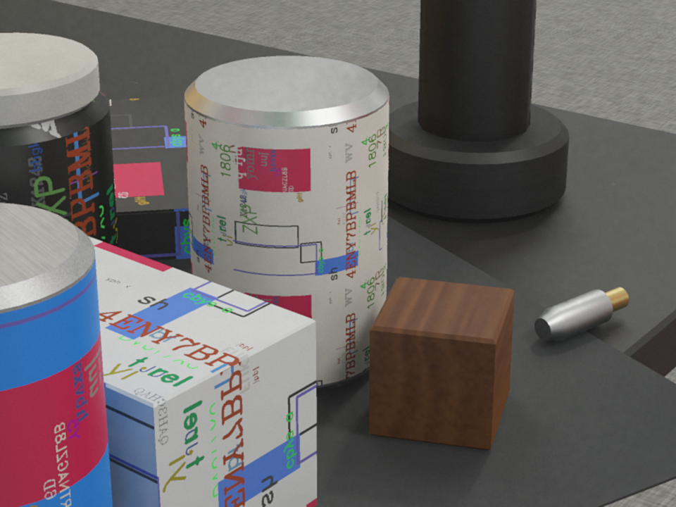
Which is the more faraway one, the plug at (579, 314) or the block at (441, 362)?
The plug

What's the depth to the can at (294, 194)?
54.1cm

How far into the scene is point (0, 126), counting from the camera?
56.2cm

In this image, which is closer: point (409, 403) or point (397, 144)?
Point (409, 403)

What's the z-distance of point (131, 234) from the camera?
68.2cm

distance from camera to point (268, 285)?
55.6cm

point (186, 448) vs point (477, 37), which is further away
Point (477, 37)

